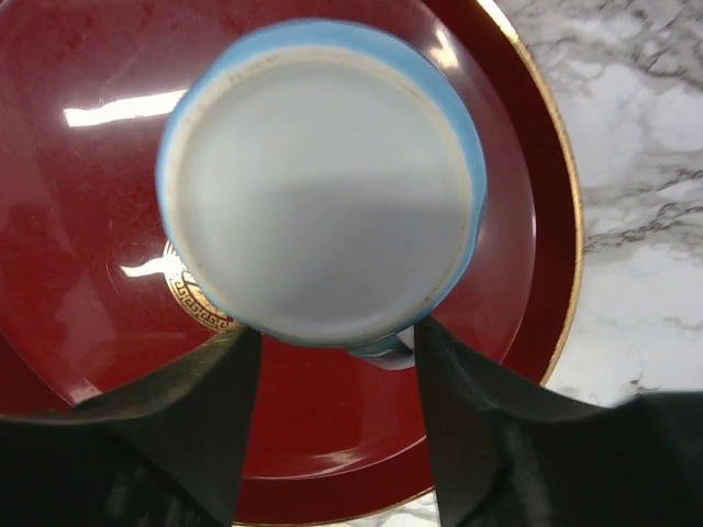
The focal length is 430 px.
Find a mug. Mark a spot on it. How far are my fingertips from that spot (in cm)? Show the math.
Where the fingertips would meet: at (336, 323), depth ≈ 14.9 cm
Mug: at (321, 165), depth ≈ 9.5 cm
Ahead = object depth - fingertip depth = 9.5 - 14.9 = -5.4 cm
Right of the fingertips ≈ -0.1 cm
Down from the fingertips ≈ -4.2 cm
Total distance = √(ahead² + right² + down²) = √((-5.4)² + (-0.1)² + (-4.2)²) = 6.8 cm
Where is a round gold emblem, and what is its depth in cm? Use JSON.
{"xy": [187, 291], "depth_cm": 21.4}
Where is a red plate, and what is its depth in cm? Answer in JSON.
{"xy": [96, 302], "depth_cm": 22.0}
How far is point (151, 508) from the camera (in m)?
0.070
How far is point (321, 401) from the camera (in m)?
0.237
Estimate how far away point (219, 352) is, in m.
0.105
